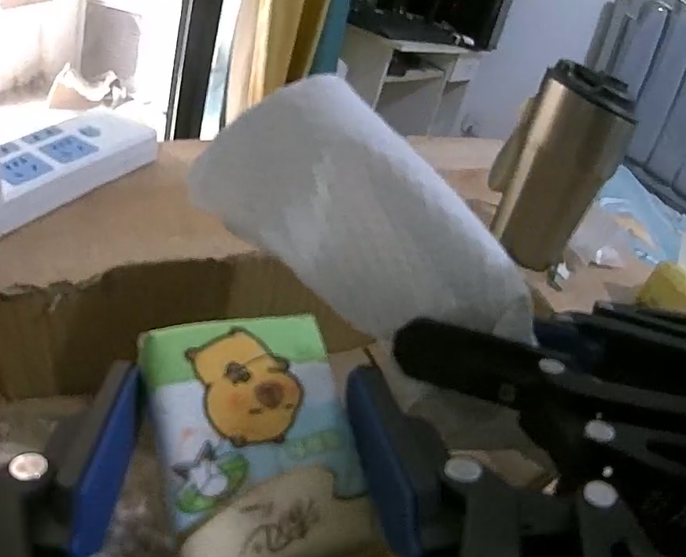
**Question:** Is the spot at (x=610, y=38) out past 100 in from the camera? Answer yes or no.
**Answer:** No.

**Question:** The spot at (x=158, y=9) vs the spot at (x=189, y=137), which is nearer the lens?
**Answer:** The nearer one is the spot at (x=189, y=137).

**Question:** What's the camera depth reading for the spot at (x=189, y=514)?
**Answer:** Looks like 3.5 in.

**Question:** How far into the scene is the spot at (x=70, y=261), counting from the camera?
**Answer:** Looks like 9.9 in.

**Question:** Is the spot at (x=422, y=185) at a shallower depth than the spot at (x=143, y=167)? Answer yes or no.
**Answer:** Yes.

